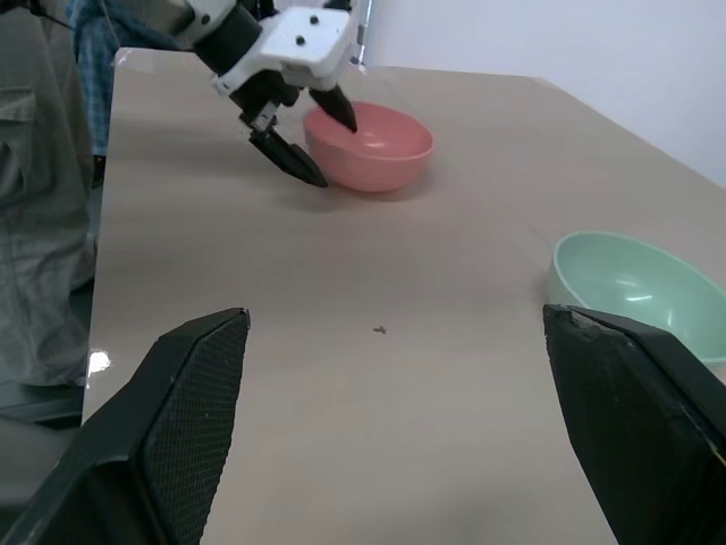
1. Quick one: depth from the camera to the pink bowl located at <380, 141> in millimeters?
492 mm
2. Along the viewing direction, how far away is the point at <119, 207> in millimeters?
363 mm
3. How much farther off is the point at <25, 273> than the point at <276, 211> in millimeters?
434 mm
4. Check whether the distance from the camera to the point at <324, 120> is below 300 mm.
no
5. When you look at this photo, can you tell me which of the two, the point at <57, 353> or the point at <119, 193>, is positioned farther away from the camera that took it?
the point at <57, 353>
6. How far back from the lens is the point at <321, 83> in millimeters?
294 mm
